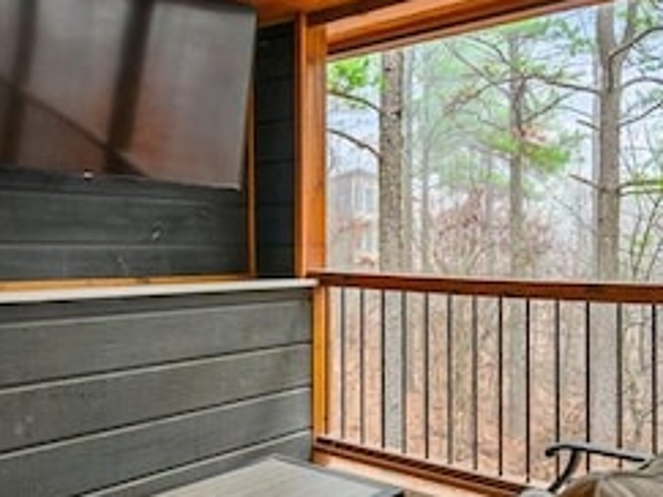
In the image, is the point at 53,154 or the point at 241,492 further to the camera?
the point at 53,154

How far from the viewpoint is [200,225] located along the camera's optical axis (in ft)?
12.0

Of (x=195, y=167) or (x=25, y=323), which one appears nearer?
(x=25, y=323)

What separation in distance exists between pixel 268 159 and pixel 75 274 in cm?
116

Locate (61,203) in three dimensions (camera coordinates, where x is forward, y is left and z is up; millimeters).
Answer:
(3108, 1120, 188)

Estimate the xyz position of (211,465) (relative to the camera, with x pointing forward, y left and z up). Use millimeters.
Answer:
(3133, 504, -927)

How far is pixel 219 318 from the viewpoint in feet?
10.5

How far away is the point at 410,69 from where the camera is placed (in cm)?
511

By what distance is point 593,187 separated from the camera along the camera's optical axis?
4437mm

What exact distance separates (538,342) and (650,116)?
179 centimetres

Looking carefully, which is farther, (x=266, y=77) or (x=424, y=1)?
(x=266, y=77)

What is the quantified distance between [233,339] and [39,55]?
1.38 m

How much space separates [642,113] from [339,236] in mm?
2125

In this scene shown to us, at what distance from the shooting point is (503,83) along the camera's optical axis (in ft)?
15.6

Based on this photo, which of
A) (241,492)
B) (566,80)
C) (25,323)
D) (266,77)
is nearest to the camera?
(241,492)

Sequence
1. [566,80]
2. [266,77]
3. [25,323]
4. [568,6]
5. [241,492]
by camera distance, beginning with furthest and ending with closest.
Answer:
1. [566,80]
2. [266,77]
3. [568,6]
4. [25,323]
5. [241,492]

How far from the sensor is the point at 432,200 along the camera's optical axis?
5.04 metres

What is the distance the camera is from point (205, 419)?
311 cm

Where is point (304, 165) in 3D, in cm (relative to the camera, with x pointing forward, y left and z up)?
(364, 13, 41)

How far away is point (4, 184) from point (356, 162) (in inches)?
109

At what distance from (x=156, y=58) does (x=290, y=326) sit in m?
1.36

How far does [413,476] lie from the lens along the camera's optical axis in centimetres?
330

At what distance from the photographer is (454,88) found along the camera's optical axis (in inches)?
195
